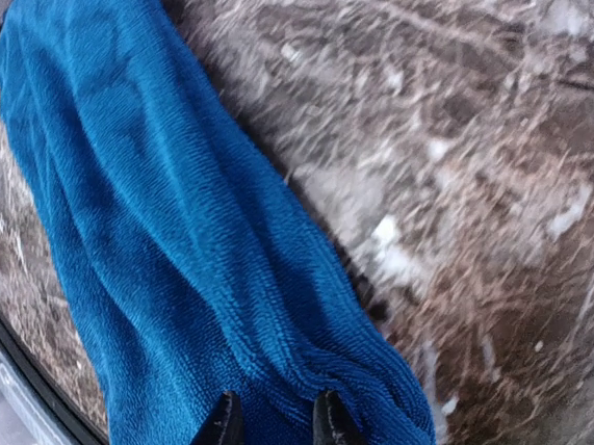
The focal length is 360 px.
Compute the depth of the surface at (528, 421) in camera coordinates. -> It's roughly 7.6 cm from the lens.
Under 17 cm from the camera, the surface at (532, 428)? (yes/no) -> yes
Tell me how far into the scene the surface at (260, 197) sits, measured from the camera. -> Depth: 9.9 cm.
What's the z-distance of the surface at (507, 321) from the camera? -> 7.9 cm, roughly.
Estimate the distance from the camera to the surface at (513, 437). -> It's roughly 7.9 cm from the lens.
I need to know if the surface at (543, 429) is closer than 20 cm to the camera. (yes/no) -> yes
Kindly provide the distance between the surface at (543, 429) and the surface at (532, 428). -> Around 0.4 cm.
